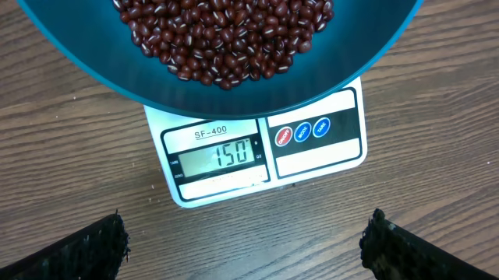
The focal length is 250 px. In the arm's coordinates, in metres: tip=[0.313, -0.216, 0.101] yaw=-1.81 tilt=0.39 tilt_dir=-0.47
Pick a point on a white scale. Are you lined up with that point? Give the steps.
White scale: at (229, 159)
Where the gripper would land: (238, 176)
Error right in the picture ≈ -0.006 m
Error up in the picture ≈ 0.014 m
Picture right, in the arm's axes = (cos(yaw), sin(yaw)) = (cos(-1.81), sin(-1.81)) = (-0.237, -0.972)
Picture up, in the arm's axes = (-sin(yaw), cos(yaw)) = (0.972, -0.237)
Move = error right × picture right + error up × picture up = -0.006 × (-0.237, -0.972) + 0.014 × (0.972, -0.237) = (0.015, 0.003) m
New position = tip + move = (0.313, -0.216) + (0.015, 0.003) = (0.328, -0.213) m
Length of the move = √(0.015² + 0.003²) = 0.015 m
Lined up (within 0.02 m)? 0.015 < 0.02, so yes
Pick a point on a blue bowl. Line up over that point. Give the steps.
Blue bowl: at (80, 24)
Where the gripper would land: (238, 176)
Error right in the picture ≈ -0.072 m
Error up in the picture ≈ 0.082 m
Picture right, in the arm's axes = (cos(yaw), sin(yaw)) = (cos(-1.81), sin(-1.81)) = (-0.237, -0.972)
Picture up, in the arm's axes = (-sin(yaw), cos(yaw)) = (0.972, -0.237)
Move = error right × picture right + error up × picture up = -0.072 × (-0.237, -0.972) + 0.082 × (0.972, -0.237) = (0.097, 0.051) m
New position = tip + move = (0.313, -0.216) + (0.097, 0.051) = (0.410, -0.165) m
Length of the move = √(0.097² + 0.051²) = 0.110 m
Lined up before moving (within 0.02 m)? 0.110 ≥ 0.02, so no
